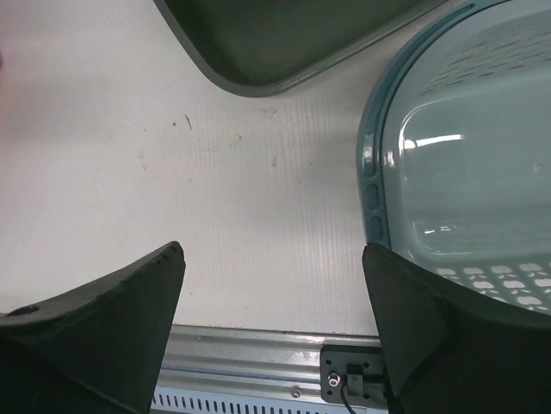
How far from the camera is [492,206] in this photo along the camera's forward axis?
0.984 ft

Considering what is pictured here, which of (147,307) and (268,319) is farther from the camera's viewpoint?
(268,319)

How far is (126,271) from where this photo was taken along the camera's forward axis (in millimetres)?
106

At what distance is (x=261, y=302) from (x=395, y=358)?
270 mm

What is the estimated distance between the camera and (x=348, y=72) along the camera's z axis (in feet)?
0.98

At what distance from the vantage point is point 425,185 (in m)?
0.31

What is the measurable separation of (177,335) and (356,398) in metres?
0.22

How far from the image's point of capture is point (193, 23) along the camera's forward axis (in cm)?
28.2

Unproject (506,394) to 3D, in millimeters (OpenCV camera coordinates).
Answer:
(43, 35, 62)

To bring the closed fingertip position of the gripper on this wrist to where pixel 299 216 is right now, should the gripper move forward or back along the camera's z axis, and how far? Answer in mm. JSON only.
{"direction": "forward", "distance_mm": 190}

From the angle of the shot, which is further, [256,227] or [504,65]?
[256,227]

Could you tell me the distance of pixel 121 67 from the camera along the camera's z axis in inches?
13.49

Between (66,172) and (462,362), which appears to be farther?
(66,172)

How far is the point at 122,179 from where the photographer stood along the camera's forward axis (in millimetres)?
373

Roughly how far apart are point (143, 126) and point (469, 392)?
0.36 m

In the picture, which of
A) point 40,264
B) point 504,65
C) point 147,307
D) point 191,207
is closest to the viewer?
point 147,307

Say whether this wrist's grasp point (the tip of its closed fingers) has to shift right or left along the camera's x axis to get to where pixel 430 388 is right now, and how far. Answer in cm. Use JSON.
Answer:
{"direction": "right", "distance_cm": 4.2}

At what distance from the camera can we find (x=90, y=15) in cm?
33.7

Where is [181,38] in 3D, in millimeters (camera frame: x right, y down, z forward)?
(-75, -135, 262)

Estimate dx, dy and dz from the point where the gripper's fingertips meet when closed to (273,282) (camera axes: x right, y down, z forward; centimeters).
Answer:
(-0.2, 6.1, 21.3)

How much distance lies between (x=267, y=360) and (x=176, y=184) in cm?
22.6

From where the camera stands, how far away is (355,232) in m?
0.33

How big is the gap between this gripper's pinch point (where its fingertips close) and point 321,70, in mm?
175

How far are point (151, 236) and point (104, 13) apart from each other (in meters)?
0.23

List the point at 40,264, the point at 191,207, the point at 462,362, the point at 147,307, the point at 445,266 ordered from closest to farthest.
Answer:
1. the point at 462,362
2. the point at 147,307
3. the point at 445,266
4. the point at 191,207
5. the point at 40,264

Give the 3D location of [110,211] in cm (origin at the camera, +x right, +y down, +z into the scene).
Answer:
(-19.2, 0.3, 38.6)

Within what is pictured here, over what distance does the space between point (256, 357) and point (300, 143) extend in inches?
9.89
